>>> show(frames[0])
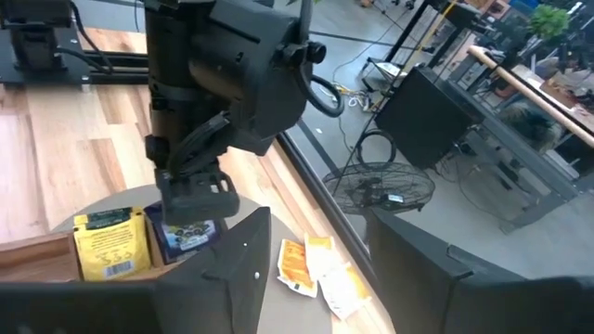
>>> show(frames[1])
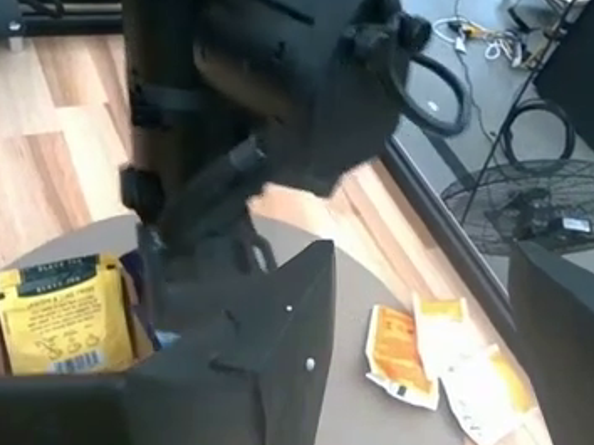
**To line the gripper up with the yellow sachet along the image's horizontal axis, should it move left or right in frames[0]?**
Left

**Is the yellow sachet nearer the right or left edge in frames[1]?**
Left

